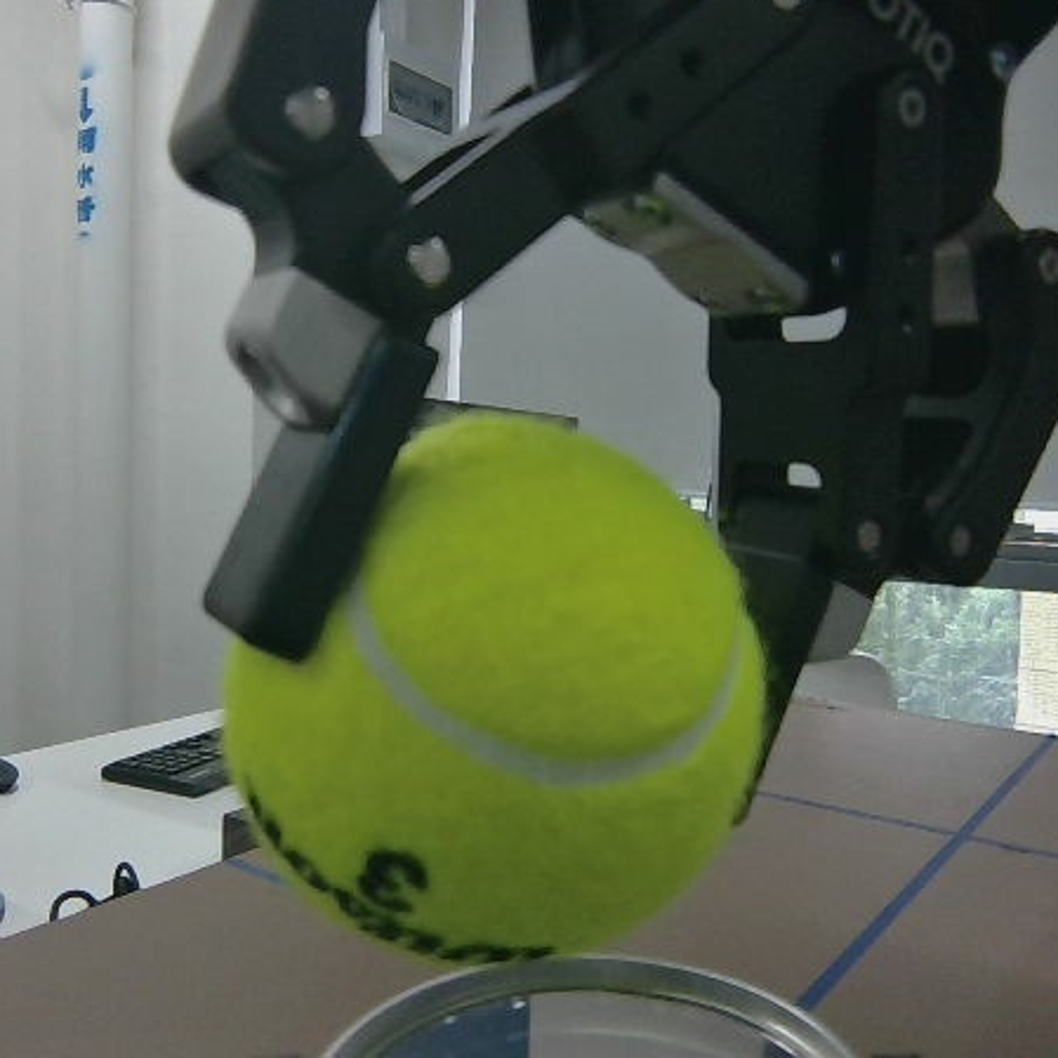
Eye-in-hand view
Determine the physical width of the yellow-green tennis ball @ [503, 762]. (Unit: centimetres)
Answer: 6.5 centimetres
